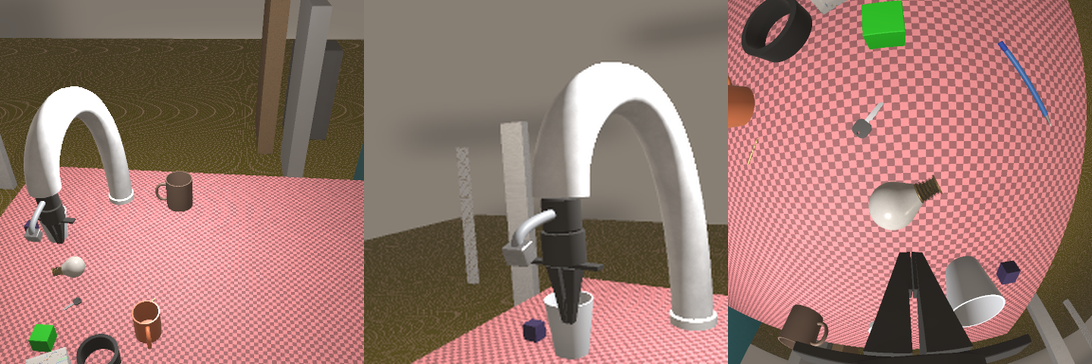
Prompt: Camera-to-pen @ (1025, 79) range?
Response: approximately 198 mm

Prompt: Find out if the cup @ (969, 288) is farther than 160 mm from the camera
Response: yes

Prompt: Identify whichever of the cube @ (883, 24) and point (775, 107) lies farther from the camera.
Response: point (775, 107)

